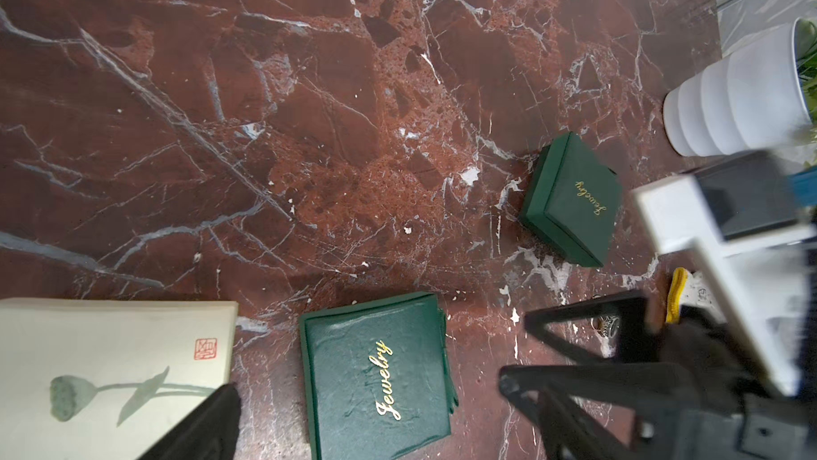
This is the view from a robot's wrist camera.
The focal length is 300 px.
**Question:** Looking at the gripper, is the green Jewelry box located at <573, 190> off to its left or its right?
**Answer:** Looks like right.

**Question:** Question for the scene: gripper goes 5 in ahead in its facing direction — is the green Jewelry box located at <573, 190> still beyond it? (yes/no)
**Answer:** Yes.

